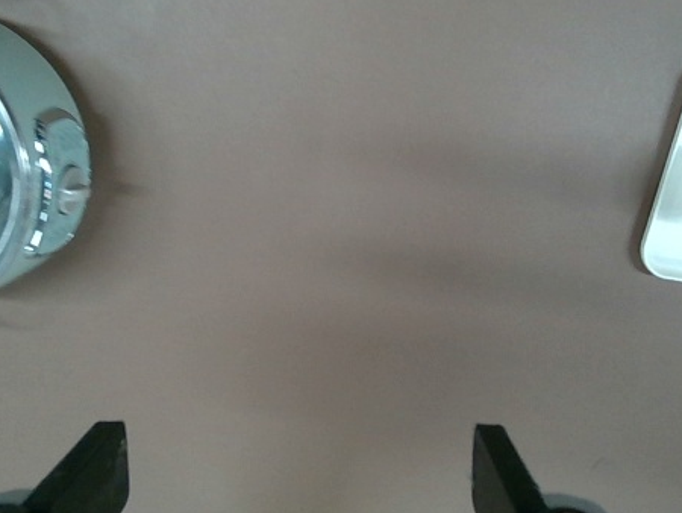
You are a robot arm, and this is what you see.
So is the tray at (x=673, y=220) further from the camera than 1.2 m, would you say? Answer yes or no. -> no
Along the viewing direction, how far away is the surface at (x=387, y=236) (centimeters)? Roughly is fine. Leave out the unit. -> 59
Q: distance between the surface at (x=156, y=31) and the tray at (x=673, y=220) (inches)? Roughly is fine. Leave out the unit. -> 21
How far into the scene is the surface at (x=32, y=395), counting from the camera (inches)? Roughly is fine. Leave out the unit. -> 24
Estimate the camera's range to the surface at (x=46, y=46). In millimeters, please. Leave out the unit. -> 521
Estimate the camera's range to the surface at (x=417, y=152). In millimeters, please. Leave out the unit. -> 566
